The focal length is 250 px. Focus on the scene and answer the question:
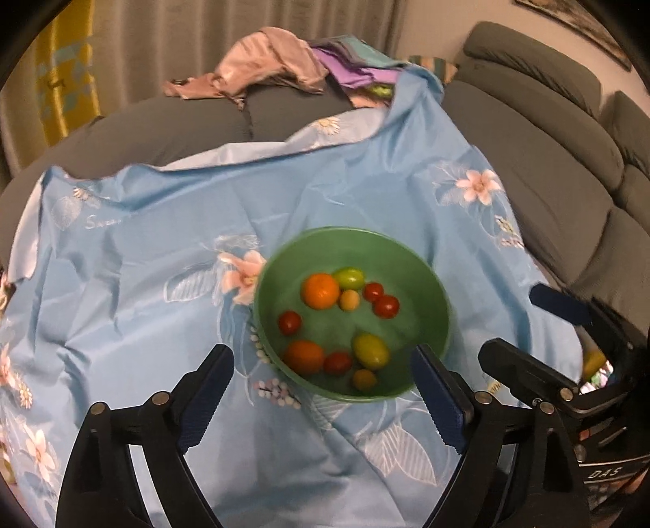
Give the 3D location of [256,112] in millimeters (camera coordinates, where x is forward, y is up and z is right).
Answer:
(461, 374, -151)

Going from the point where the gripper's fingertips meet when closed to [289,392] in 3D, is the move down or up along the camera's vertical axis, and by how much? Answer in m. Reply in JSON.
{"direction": "down", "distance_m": 0.075}

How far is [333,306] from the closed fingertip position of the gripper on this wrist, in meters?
0.191

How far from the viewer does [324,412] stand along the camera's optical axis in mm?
237

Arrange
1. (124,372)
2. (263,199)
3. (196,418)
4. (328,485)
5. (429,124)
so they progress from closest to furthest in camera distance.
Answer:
(196,418), (328,485), (124,372), (263,199), (429,124)

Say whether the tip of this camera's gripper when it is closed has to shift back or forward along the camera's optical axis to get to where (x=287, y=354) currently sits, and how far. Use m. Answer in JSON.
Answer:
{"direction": "forward", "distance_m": 0.115}

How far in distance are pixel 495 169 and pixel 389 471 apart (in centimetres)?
68.4

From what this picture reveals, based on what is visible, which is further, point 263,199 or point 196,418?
point 263,199

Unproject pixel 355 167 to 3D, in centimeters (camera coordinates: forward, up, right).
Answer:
(51.2, 24.5, 7.0)

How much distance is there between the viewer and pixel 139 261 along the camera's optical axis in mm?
324

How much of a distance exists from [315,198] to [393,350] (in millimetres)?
287

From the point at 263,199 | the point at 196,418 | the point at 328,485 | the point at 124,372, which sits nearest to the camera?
the point at 196,418

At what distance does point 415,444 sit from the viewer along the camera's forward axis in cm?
21.6

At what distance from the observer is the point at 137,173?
1.166ft

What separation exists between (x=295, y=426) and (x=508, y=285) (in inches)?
16.06

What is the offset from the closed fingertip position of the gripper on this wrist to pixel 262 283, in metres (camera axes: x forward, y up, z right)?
(0.114, 0.029, -0.061)

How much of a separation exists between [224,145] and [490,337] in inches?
24.18

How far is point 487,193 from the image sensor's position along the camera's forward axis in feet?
1.554

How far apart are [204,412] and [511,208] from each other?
2.098ft

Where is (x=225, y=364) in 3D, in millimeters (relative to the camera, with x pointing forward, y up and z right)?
(99, -38, -43)

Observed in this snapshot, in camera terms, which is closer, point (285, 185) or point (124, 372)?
point (124, 372)

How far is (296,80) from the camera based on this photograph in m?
0.434

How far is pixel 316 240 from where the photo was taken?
0.986 feet

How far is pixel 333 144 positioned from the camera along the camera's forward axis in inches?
20.27

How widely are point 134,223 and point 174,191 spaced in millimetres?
110

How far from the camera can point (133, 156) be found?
1.148 feet
